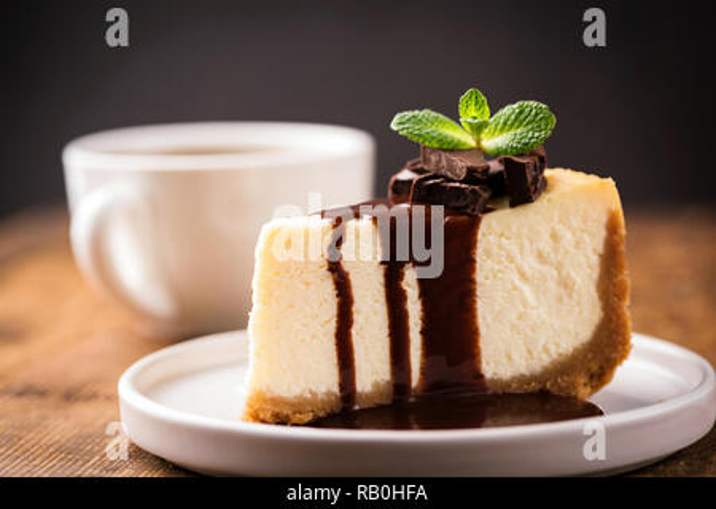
1. Compared to 8 centimetres, is the slice of cheesecake wider?
[A] No [B] Yes
[A]
2. Ranking the chocolate sauce drizzle at pixel [436, 310] and the white coffee cup by distance from the camera, which comes out farther?
[A] the white coffee cup [B] the chocolate sauce drizzle
[A]
3. In the real world, how long is the chocolate chunk at pixel [451, 194]?
1.9 centimetres
4. What's the end-to-end length of the mint sprig at pixel [479, 126]?
[A] 2.0 centimetres [B] 4.2 centimetres [C] 8.7 centimetres
[B]
